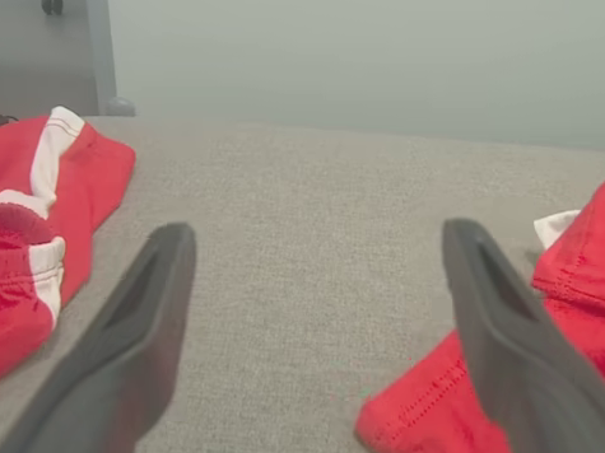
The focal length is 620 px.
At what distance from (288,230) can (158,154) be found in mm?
146

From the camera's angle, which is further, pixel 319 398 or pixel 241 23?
pixel 241 23

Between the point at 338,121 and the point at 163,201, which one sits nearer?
the point at 163,201

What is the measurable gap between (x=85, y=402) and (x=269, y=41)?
78.6 cm

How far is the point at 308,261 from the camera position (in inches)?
13.97

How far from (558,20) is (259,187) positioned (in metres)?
0.524

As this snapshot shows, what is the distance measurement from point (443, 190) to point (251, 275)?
162 mm

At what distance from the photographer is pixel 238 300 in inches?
12.82

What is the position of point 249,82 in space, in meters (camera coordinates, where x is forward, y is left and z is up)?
(0.848, 0.072, 0.197)

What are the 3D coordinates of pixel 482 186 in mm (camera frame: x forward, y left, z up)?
(438, -127, 28)

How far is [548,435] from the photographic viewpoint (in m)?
0.069

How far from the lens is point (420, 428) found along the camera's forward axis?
24.6cm

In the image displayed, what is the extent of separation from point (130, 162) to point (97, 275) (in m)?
0.118

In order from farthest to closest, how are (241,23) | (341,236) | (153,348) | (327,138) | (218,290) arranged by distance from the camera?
(241,23), (327,138), (341,236), (218,290), (153,348)

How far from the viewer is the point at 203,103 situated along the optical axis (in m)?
0.878

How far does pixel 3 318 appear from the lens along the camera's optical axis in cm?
28.6

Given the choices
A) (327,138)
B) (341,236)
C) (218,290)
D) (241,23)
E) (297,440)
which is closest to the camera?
(297,440)

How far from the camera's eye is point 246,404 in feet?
0.901

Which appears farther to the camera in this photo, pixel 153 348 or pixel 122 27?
pixel 122 27

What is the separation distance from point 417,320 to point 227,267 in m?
0.107

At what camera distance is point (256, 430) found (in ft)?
0.867

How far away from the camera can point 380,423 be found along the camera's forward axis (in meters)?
0.253

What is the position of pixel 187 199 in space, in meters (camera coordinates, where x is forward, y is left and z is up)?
(0.414, 0.075, 0.018)
